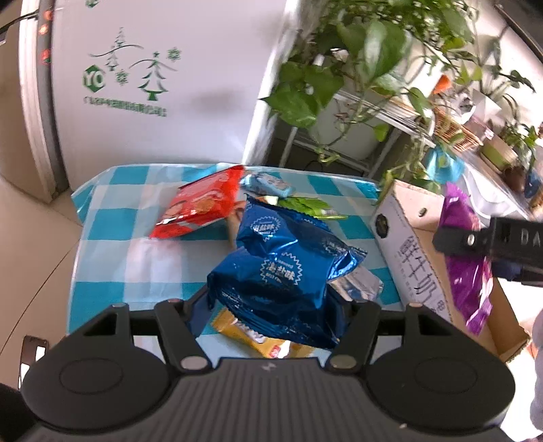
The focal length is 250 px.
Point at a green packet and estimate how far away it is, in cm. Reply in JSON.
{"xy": [315, 207], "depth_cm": 32.4}
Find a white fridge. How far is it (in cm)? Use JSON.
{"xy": [106, 83], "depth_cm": 34.3}
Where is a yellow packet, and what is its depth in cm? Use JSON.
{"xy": [227, 324], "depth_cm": 20.3}
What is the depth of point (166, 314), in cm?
8.3
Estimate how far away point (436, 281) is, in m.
0.230
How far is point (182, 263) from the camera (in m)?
0.247
